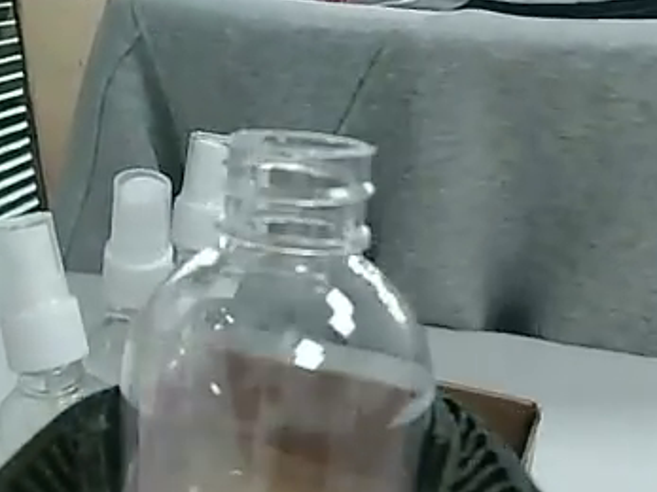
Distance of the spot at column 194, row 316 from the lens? 11.3 cm.
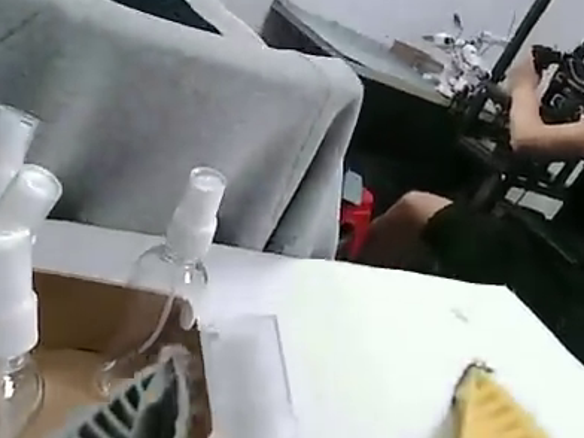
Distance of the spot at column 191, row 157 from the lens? 52.4 cm.
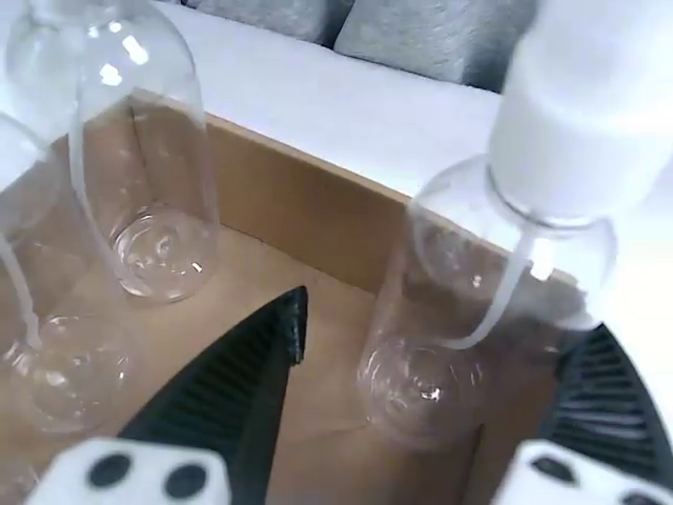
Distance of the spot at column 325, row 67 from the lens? 27.2 cm.
